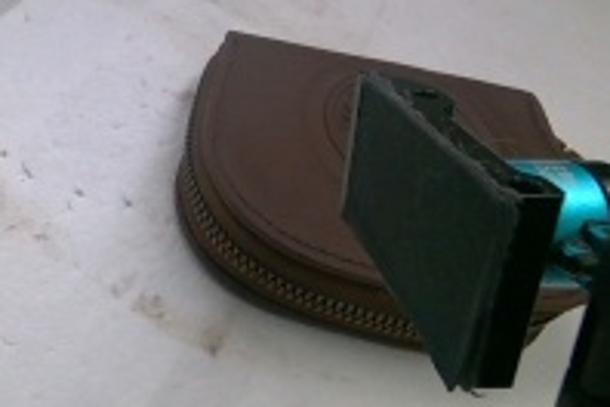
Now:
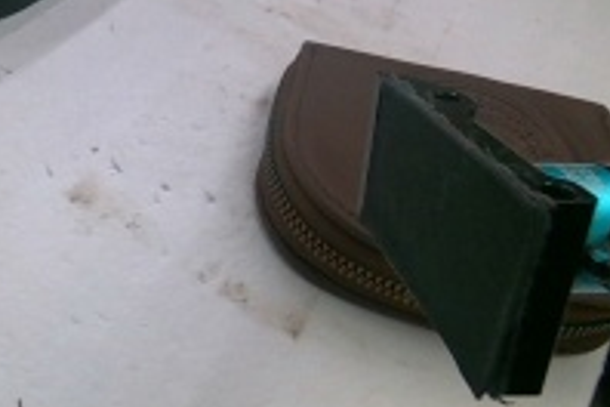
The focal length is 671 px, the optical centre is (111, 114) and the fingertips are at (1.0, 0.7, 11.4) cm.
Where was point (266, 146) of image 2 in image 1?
[186, 144]
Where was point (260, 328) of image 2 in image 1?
[176, 345]
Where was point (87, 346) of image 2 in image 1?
out of view
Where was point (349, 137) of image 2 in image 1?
[274, 131]
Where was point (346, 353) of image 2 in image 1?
[267, 368]
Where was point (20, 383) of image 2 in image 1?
out of view
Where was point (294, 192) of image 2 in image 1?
[210, 197]
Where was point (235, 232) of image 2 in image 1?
[152, 240]
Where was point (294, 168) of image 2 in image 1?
[209, 166]
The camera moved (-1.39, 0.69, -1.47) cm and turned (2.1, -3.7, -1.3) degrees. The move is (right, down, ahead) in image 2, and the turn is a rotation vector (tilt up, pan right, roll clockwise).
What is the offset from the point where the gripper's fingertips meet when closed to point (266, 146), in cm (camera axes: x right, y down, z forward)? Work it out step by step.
Same point in image 1: (186, 144)
Lens distortion: small
Corrected for the turn = (186, 144) rotated by (-2.1, 3.7, 1.3) degrees = (229, 171)
Parallax in x = 229 - 266 = -37 px
Pixels from centre = 229 - 111 = 118 px
Depth = (focal length × move right - pixels from centre × move ahead) / parallax = (671 × (-1.39) - 118 × (-1.47)) / (-37) = (-932.69 - (-173.46)) / (-37) = -759.23 / (-37) = 20.5 cm
Right of the camera = (x - centre x) × depth / focal length = (266 - 111) × 20.5 / 671 = 4.7 cm
Down from the camera = (y - centre y) × depth / focal length = (146 - 114) × 20.5 / 671 = 1.0 cm
Offset = (right, down, depth) - fingertips = (4.7, 1.0, 20.5) - (1.0, 0.7, 11.4) = (3.7, 0.3, 9.1) cm
Between the fingers? no
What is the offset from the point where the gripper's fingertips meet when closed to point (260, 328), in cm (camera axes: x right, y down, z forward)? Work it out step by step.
Same point in image 1: (176, 345)
Lens distortion: small
Corrected for the turn = (176, 345) rotated by (-2.1, 3.7, 1.3) degrees = (216, 377)
Parallax in y = 377 - 328 = 49 px
Pixels from centre = 377 - 114 = 263 px
Depth = (focal length × move down - pixels from centre × move ahead) / parallax = (671 × 0.69 - 263 × (-1.47)) / 49 = (462.99 - (-386.61)) / 49 = 849.6 / 49 = 17.3 cm
Right of the camera = (x - centre x) × depth / focal length = (260 - 111) × 17.3 / 671 = 3.8 cm
Down from the camera = (y - centre y) × depth / focal length = (328 - 114) × 17.3 / 671 = 5.5 cm
Offset = (right, down, depth) - fingertips = (3.8, 5.5, 17.3) - (1.0, 0.7, 11.4) = (2.8, 4.8, 5.9) cm
Between the fingers? no
